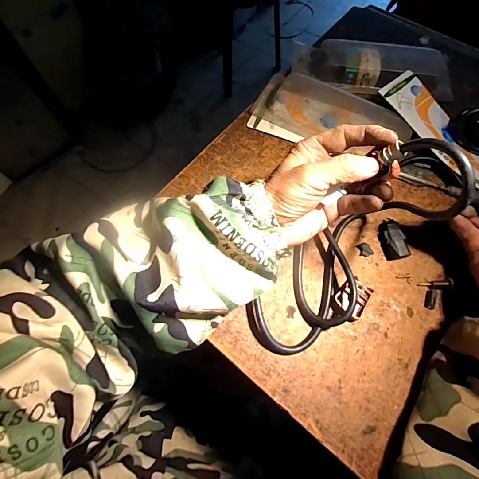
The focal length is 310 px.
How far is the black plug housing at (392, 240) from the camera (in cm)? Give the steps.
Edges: (385, 220), (399, 259)
Physical span ~ 4.8 cm
Apparent span = sqrt((399 - 385)**2 + (259 - 220)**2) = 41 px
Distance = focal length * physical span / apparent span = 310 * 4.8 / 41 = 36.3 cm
